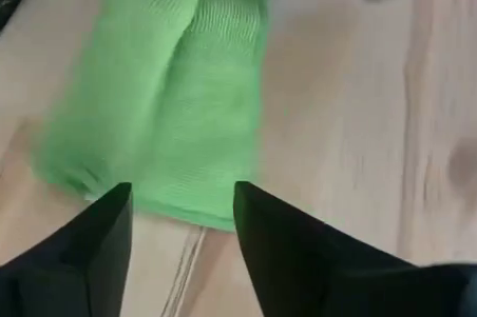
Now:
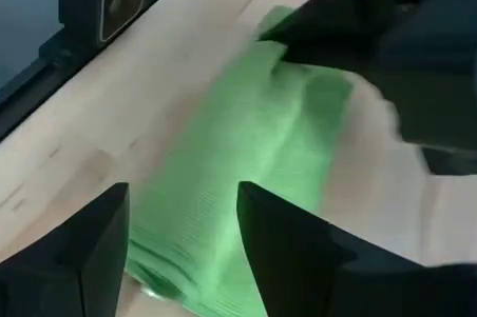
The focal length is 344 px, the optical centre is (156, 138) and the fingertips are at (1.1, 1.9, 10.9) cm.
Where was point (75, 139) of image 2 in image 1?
[0, 113]
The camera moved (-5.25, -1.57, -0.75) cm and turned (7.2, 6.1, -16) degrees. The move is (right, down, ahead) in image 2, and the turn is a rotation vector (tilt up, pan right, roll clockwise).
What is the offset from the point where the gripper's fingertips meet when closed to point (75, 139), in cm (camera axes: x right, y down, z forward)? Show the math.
In image 1: (0, 113)
Lens distortion: small
With the camera's turn undone = (0, 113) rotated by (-7.2, -6.1, 16) degrees = (-37, 106)
Disparity in x = -37 - 75 = -112 px
Pixels from centre = -37 - 156 = -193 px
Depth = (focal length × move right - pixels from centre × move ahead) / disparity = (344 × (-5.25) - (-193) × (-0.75)) / (-112) = (-1806 - 144.75) / (-112) = -1950.75 / (-112) = 17.4 cm
Right of the camera = (x - centre x) × depth / focal length = (75 - 156) × 17.4 / 344 = -4.1 cm
Down from the camera = (y - centre y) × depth / focal length = (139 - 138) × 17.4 / 344 = 0.1 cm
From the fingertips = (right, down, depth) - fingertips = (-4.1, 0.1, 17.4) - (1.1, 1.9, 10.9) = (-5.2, -1.8, 6.5) cm
Between the fingers? no
